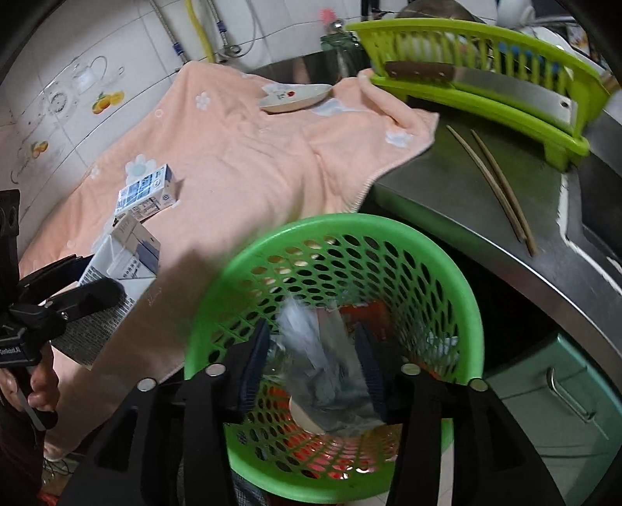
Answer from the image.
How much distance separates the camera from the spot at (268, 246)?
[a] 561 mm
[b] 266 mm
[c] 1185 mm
[b]
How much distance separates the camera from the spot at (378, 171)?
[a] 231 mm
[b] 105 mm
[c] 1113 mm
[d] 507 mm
[a]
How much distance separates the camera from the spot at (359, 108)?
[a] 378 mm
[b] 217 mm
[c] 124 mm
[a]
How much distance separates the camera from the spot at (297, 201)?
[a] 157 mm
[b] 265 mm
[b]
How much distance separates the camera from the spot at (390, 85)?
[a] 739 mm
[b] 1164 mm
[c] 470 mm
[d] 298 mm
[d]
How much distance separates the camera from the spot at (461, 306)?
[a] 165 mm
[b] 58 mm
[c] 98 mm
[a]
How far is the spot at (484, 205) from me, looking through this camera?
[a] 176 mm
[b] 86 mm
[a]
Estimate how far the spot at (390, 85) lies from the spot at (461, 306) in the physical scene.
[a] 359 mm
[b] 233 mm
[a]
